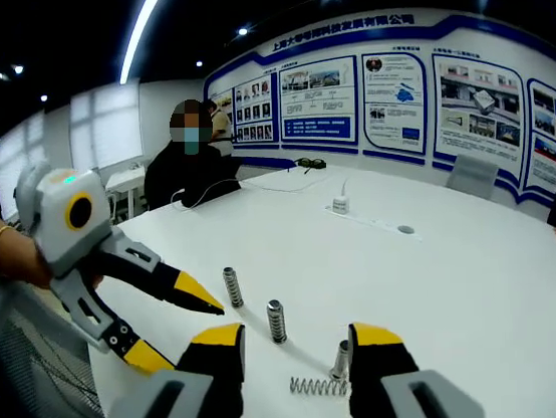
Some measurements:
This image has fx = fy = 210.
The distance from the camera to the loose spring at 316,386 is 13.7 cm.
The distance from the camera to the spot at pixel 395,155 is 187.4 cm.
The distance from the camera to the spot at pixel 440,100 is 133.0 cm.
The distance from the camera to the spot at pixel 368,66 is 171.1 cm.
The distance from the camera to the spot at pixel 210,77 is 383.6 cm.
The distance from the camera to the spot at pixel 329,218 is 48.8 cm.
